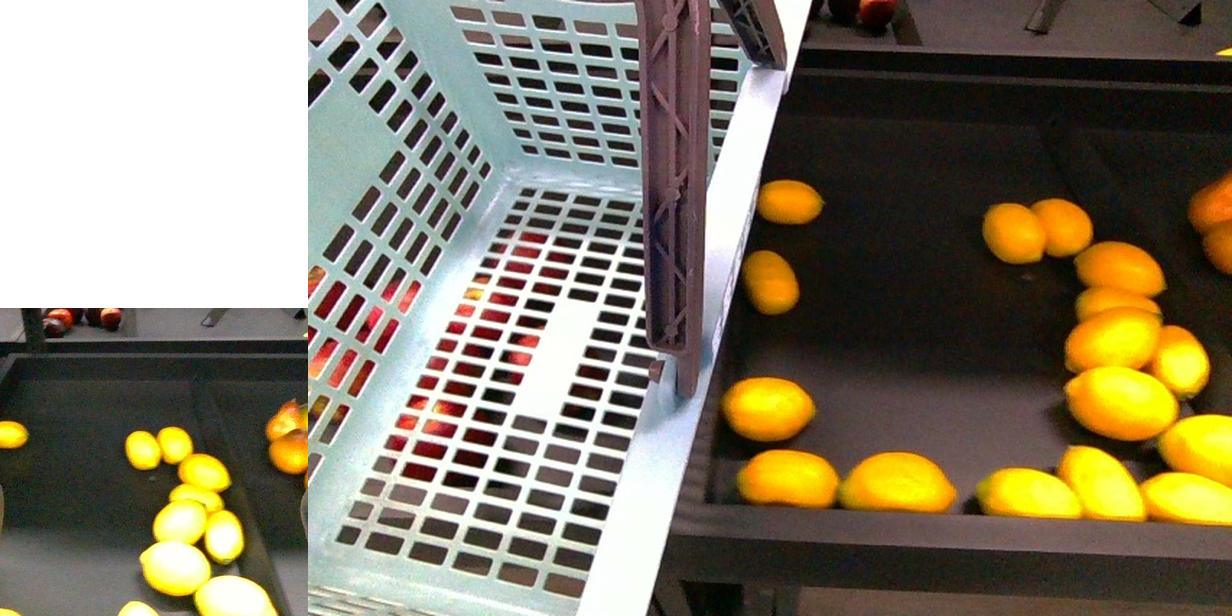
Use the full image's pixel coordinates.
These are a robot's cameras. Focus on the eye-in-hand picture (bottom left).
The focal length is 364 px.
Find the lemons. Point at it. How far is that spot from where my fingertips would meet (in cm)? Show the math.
Where the fingertips would meet: at (150, 497), depth ≈ 10.0 cm
Lemons: at (176, 567), depth ≈ 46.2 cm
Ahead = object depth − fingertip depth = 46.2 − 10.0 = 36.2 cm
Right of the fingertips ≈ 6.1 cm
Down from the fingertips ≈ 17.1 cm
Distance = √(ahead² + right² + down²) = √(36.2² + 6.1² + 17.1²) = 40.5 cm
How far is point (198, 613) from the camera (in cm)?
45.7
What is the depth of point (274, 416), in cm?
76.1
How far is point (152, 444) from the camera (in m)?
0.702
